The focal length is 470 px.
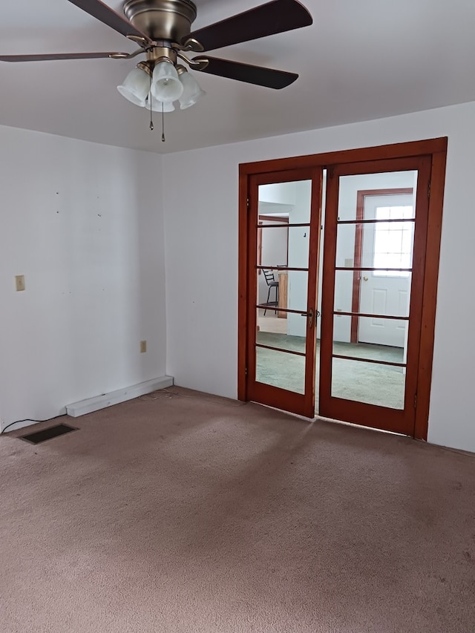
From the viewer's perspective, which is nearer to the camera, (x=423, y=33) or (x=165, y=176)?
(x=423, y=33)

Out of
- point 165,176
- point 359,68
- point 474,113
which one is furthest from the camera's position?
point 165,176

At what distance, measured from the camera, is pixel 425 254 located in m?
3.20

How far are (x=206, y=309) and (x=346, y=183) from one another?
5.63 ft

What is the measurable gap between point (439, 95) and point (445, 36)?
872 mm

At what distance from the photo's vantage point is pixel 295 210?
375cm

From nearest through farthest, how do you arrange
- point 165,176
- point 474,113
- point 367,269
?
point 474,113 → point 367,269 → point 165,176

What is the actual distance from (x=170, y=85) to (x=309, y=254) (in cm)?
216

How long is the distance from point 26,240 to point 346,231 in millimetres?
2439

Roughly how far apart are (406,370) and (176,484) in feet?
5.92

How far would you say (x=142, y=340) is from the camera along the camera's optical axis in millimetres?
4578

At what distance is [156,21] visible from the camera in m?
1.63

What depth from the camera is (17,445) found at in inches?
131

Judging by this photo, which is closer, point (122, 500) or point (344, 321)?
point (122, 500)

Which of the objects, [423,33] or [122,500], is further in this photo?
[122,500]

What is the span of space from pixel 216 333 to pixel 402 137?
2260 millimetres

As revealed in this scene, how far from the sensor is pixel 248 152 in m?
3.95

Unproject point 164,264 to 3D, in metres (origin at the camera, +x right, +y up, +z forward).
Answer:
(-0.73, 0.52, 4.68)

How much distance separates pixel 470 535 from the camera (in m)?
2.32

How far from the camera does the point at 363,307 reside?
3.52 metres

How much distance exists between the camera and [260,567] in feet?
6.88

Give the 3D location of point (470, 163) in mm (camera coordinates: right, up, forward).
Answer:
(1485, 976, 2986)

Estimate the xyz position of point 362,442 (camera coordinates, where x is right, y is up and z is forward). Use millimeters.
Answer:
(903, -912, 3381)
